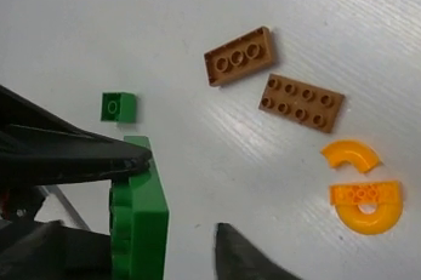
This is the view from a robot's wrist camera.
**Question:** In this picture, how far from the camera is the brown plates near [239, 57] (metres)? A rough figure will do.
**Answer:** Maybe 0.42 metres.

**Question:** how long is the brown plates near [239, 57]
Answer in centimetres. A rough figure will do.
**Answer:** I'd guess 7 centimetres.

